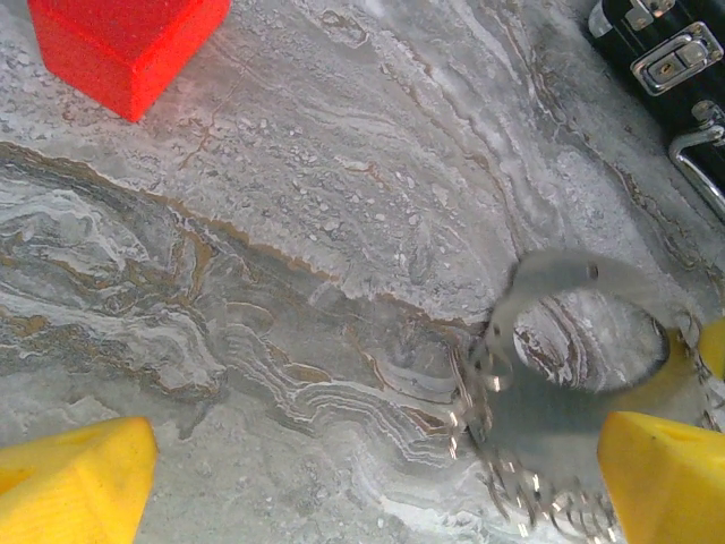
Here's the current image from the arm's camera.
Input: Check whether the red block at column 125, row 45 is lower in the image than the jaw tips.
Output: No
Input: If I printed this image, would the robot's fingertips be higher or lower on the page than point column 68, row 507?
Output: Higher
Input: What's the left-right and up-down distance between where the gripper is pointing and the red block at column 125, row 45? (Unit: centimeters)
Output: 6.8 centimetres left, then 7.6 centimetres up
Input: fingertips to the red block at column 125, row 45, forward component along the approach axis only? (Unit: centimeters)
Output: Approx. 6.4 centimetres
